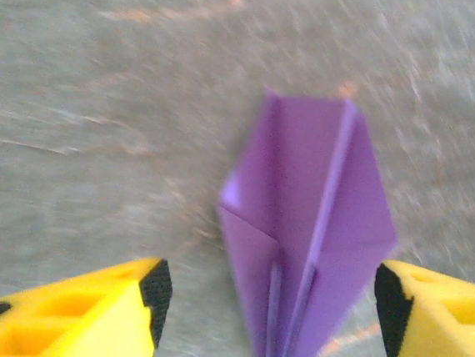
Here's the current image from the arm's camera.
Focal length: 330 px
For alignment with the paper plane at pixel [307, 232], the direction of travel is right.
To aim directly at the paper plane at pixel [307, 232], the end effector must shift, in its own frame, down.
